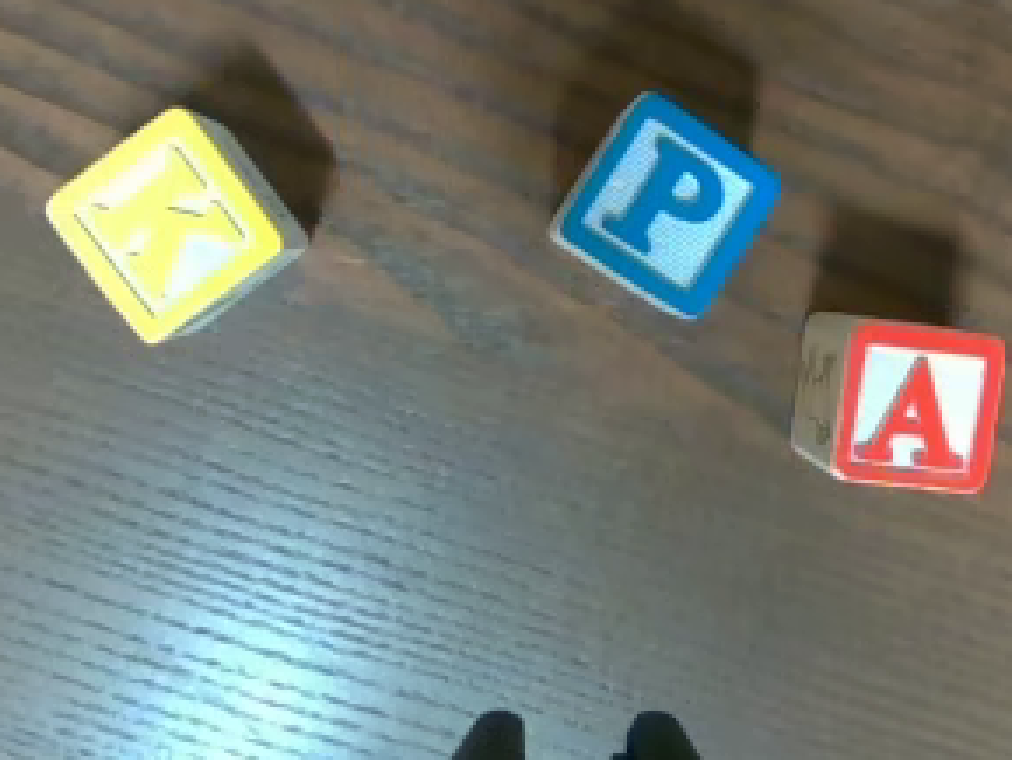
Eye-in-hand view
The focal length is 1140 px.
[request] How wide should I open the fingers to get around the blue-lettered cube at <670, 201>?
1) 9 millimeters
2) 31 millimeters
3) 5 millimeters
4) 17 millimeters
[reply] 2)
